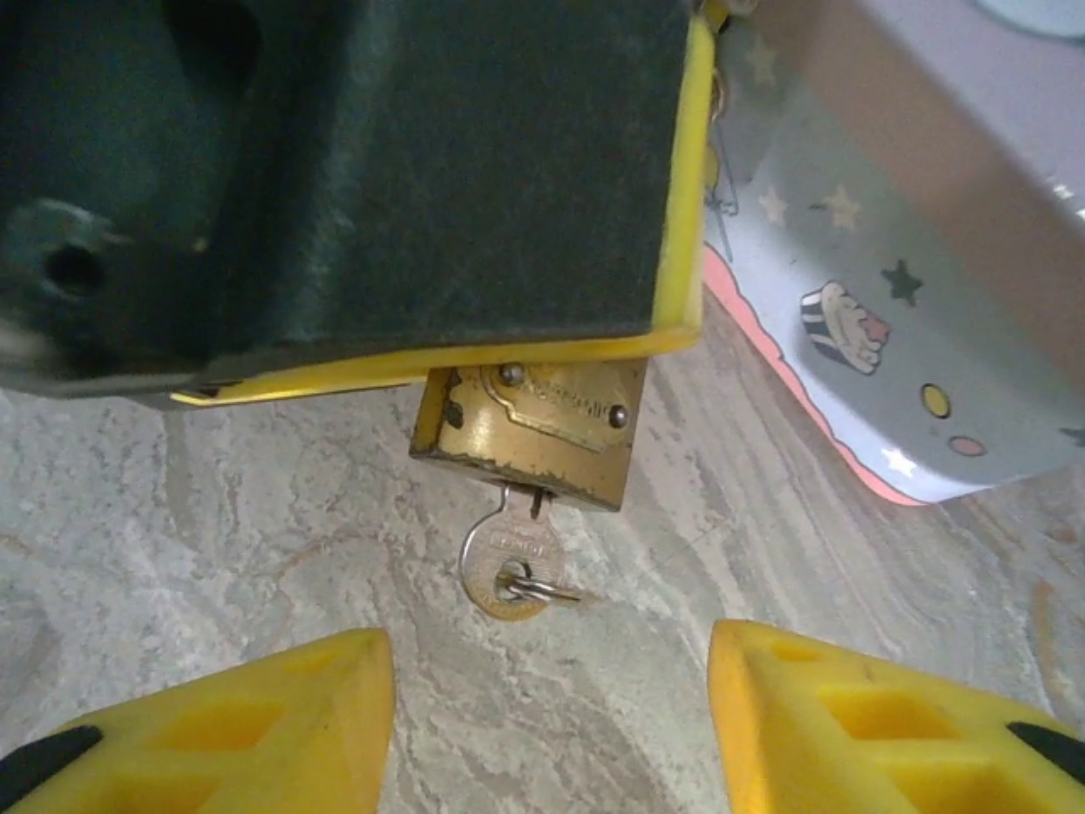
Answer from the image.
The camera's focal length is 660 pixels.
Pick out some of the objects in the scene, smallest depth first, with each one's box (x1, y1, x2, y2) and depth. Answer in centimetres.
black and yellow box: [0, 0, 714, 407], 4.5 cm
brass padlock: [410, 360, 646, 510], 8.4 cm
pastel tin box: [705, 0, 1085, 504], 8.6 cm

